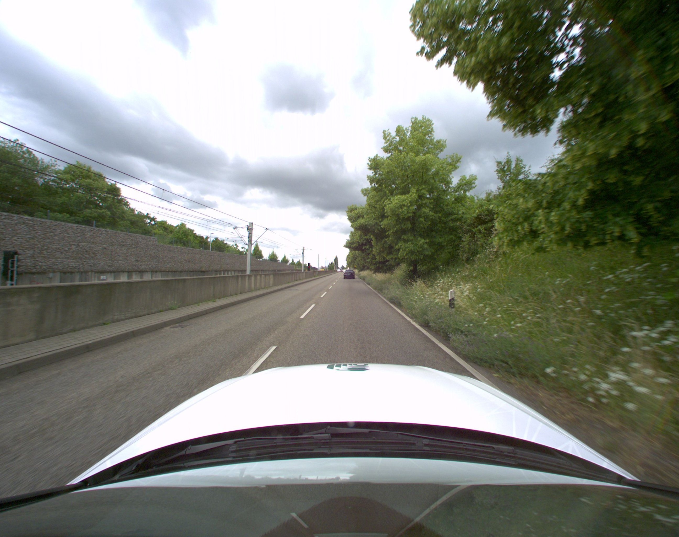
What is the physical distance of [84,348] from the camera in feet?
15.7

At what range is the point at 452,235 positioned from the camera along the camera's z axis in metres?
14.6

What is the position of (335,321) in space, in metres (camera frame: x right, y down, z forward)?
(-0.26, 1.58, 7.52)

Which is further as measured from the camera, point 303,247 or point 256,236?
point 303,247

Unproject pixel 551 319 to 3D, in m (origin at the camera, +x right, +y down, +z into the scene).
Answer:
(3.55, 0.88, 4.36)

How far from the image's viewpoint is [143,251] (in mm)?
19229

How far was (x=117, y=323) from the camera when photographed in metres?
6.35

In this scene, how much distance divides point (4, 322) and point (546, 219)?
8.69 meters

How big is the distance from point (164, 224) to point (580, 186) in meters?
79.6

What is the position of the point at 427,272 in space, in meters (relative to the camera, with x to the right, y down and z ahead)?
(5.97, 0.41, 18.18)

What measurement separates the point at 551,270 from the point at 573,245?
4.57 m

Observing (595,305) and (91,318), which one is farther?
(91,318)

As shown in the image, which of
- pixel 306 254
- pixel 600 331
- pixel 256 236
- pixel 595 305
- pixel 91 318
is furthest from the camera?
pixel 306 254

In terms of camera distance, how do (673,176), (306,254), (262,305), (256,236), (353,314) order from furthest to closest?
(306,254) > (256,236) > (262,305) > (353,314) > (673,176)

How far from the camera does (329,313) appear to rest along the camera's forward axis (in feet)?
29.2

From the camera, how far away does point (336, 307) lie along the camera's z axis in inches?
397

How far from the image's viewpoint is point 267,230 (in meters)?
27.1

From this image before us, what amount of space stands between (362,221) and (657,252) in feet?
38.2

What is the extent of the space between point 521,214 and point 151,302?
9.53m

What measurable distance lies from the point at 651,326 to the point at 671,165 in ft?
6.37

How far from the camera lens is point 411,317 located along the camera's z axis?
784 cm

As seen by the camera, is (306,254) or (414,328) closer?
(414,328)

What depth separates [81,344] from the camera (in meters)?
4.75
